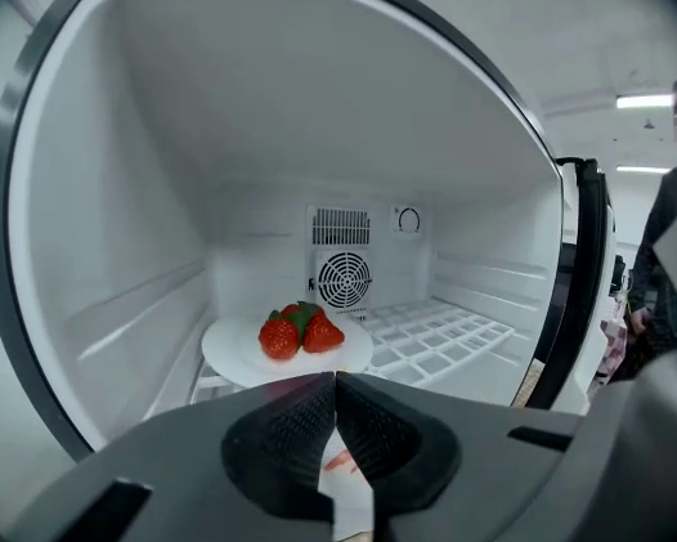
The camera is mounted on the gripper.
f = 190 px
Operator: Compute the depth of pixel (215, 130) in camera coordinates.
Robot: About 9.5 centimeters.
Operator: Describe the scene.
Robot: A gripper with dark, textured fingers is in front of the open, white interior of what looks like a fridge or freezer. Inside, red strawberries with green leaves sit on a plate beside a white grid rack, with vents on the back wall. On the right, a door stands open and part of a person is visible in a bright room.
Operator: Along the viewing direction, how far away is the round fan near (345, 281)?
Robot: The round fan near (345, 281) sits about 27.0 centimeters away.
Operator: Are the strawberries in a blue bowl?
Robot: No, they're on a white plate.
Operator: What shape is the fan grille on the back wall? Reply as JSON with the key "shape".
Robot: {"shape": "round"}
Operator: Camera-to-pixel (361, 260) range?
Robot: About 28.1 centimeters from the camera.
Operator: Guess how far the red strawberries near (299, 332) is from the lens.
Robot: Around 15.0 centimeters.
